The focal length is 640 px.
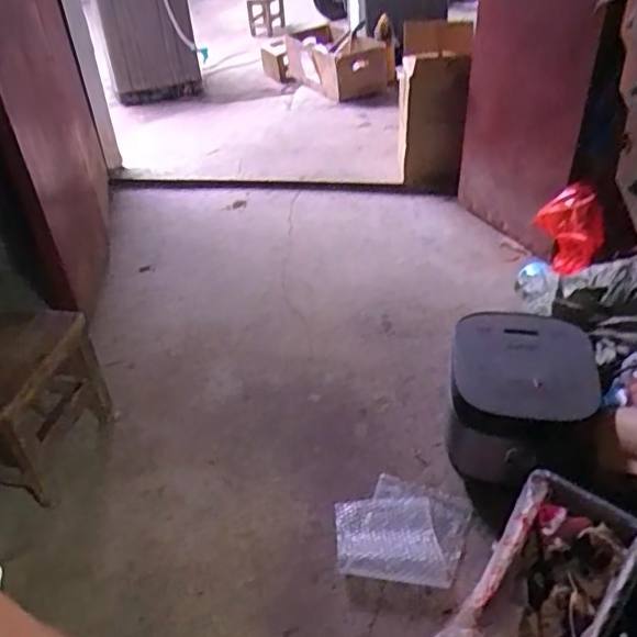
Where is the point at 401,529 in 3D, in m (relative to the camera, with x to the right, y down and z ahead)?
(0.149, 0.380, 1.156)

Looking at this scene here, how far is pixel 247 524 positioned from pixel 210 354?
20.02 inches

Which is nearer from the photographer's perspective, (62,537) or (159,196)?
(62,537)

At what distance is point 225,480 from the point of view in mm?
1276

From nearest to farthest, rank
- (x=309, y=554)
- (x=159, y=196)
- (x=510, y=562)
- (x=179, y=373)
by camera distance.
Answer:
1. (x=510, y=562)
2. (x=309, y=554)
3. (x=179, y=373)
4. (x=159, y=196)

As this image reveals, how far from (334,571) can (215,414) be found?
0.479m

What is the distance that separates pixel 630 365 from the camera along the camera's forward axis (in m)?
1.211

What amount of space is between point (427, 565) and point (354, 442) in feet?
1.029

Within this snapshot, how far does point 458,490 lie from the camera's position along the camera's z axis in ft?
3.998

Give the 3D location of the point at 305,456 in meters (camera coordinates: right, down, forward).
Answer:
(-0.026, 0.283, 1.319)

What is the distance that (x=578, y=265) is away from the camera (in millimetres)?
1633

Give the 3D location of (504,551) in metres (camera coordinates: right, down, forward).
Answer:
(0.269, 0.337, 0.930)

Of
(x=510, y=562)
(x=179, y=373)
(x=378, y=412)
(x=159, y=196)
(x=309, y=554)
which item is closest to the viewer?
(x=510, y=562)

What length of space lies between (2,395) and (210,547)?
17.65 inches

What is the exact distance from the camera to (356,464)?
129.5 centimetres

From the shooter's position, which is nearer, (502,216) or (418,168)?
(502,216)

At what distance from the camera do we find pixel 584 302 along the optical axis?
1337mm

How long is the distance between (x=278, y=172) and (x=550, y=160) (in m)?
1.059

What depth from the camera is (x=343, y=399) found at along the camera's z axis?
1440 millimetres

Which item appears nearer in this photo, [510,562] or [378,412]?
[510,562]

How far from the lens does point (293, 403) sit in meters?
1.455

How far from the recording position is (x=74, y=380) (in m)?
1.360

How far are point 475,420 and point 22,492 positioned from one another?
850 mm
